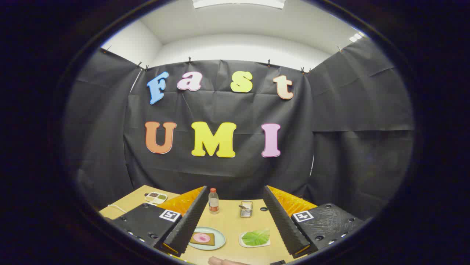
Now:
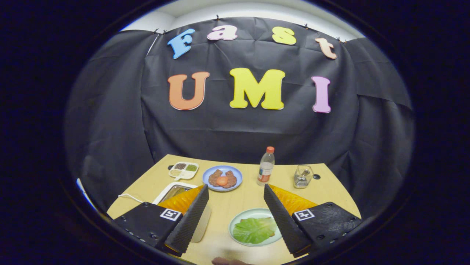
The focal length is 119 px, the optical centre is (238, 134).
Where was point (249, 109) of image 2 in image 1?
[207, 157]
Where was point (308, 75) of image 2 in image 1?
[258, 123]
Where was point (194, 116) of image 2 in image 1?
[165, 159]
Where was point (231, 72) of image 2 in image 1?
[192, 125]
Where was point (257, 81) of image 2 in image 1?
[213, 134]
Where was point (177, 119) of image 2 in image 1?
[151, 159]
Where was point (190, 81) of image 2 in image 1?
[161, 129]
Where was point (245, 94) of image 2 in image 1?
[203, 144]
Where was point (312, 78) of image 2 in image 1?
[262, 126]
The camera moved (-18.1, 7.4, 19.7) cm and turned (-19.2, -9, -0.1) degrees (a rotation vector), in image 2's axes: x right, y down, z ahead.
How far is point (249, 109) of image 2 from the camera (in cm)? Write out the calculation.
Match in image 1: (207, 157)
Lens distortion: too large to triangulate
Depth ≈ 74.2 cm
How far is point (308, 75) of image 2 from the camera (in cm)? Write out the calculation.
Match in image 1: (258, 123)
Lens distortion: too large to triangulate
Depth ≈ 61.8 cm
